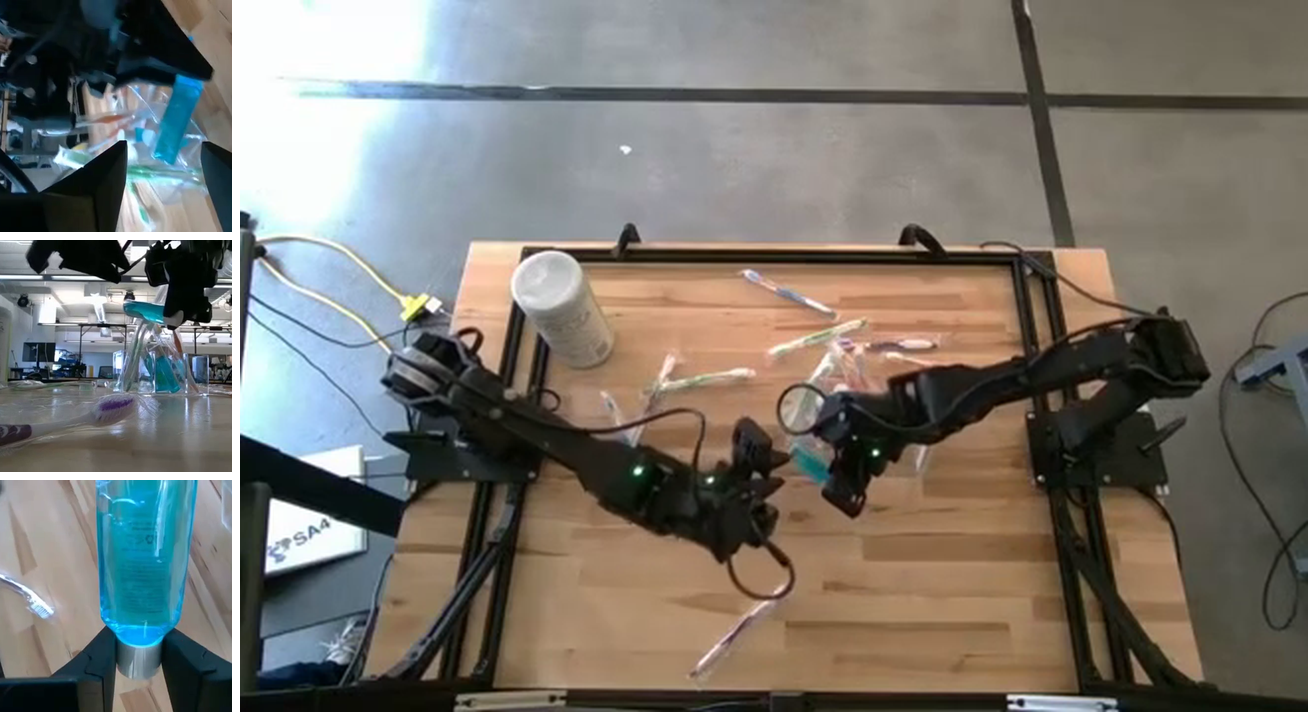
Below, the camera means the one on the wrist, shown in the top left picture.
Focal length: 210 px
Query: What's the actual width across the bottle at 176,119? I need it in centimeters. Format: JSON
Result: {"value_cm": 2.0}
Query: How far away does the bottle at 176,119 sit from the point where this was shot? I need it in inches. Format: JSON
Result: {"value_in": 6.3}
